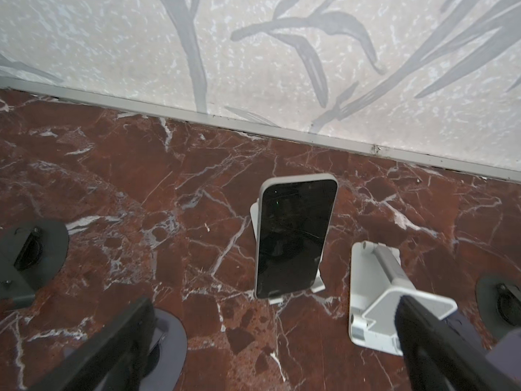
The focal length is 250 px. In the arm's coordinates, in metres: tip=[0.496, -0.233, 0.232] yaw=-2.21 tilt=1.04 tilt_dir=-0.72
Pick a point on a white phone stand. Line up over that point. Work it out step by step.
White phone stand: at (318, 282)
Spot straight below the gripper: (246, 332)
Offset right in the picture ≈ 0.083 m
Offset up in the picture ≈ 0.046 m
Picture right, in the arm's axes = (cos(yaw), sin(yaw)) = (cos(-2.21), sin(-2.21)) = (-0.597, -0.803)
Picture up, in the arm's axes = (-sin(yaw), cos(yaw)) = (0.803, -0.597)
Move = offset right * picture right + offset up * picture up = 0.083 * (-0.597, -0.803) + 0.046 * (0.803, -0.597) = (-0.013, -0.094) m
New position = tip + move = (0.496, -0.233) + (-0.013, -0.094) = (0.483, -0.327) m
Distance to move = sqrt((-0.013)^2 + (-0.094)^2) = 0.095 m
Lined up before moving (within 0.02 m)? 0.095 >= 0.02, so no
